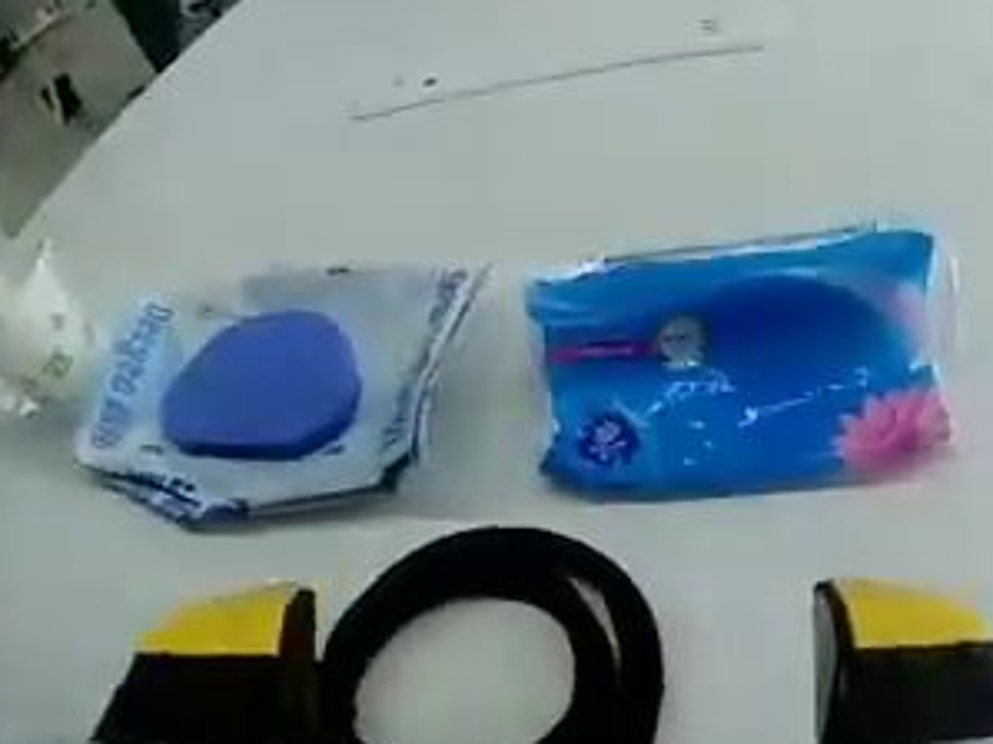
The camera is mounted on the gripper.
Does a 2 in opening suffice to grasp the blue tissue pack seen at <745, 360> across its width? no
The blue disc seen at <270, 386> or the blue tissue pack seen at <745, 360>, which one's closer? blue tissue pack
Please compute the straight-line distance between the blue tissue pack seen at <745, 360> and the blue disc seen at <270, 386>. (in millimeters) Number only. 192
